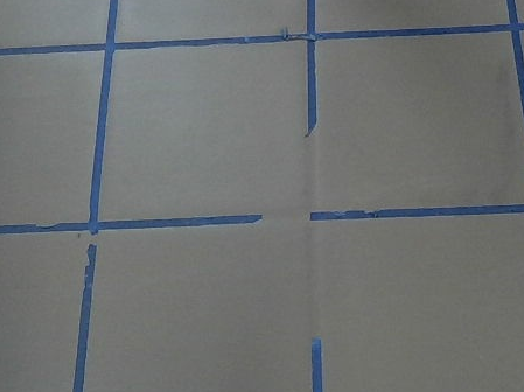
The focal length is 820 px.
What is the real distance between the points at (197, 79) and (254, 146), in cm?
11.6
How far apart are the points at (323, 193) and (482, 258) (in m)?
0.184
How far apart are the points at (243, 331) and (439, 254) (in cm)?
22.1
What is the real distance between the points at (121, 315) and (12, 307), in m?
0.119
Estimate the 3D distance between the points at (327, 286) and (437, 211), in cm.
14.4
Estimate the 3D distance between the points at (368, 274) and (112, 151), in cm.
32.7
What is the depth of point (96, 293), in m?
0.863
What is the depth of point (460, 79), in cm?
94.7
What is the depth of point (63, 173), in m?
0.923
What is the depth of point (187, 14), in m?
1.004
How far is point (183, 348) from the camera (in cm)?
83.1
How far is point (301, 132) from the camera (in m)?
0.932
